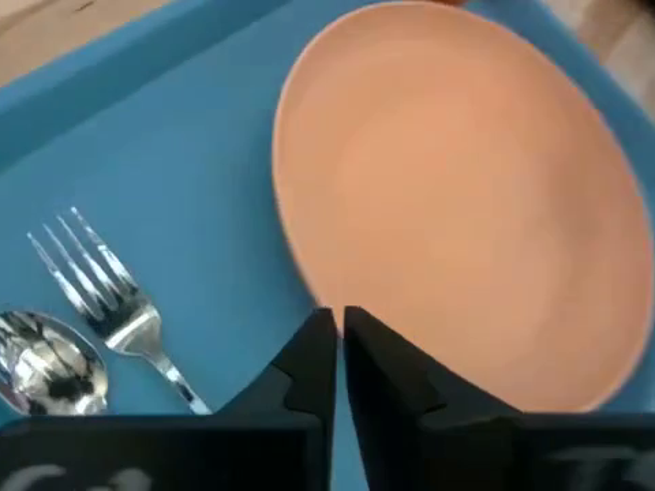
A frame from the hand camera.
Prompt: What depth does the camera see point (318, 253) at?
A) 9.0 inches B) 27.6 inches C) 13.1 inches D) 19.0 inches
Response: A

Prompt: I need to know which of point (133, 393) and point (450, 254) is farther from the camera.
A) point (133, 393) B) point (450, 254)
Response: B

Prompt: Is point (580, 314) in excess of 20 inches from the lens?
A) Yes B) No
Response: B

Prompt: What's the distance from my viewpoint to point (116, 382)?
A) 7.1 inches B) 13.6 inches
Response: A

Prompt: Estimate how far from the lens point (112, 42) is.
A) 14.6 inches B) 8.1 inches
Response: B

Prompt: How far from the camera would you say point (296, 104) is?
A) 9.1 inches B) 19.6 inches
Response: A

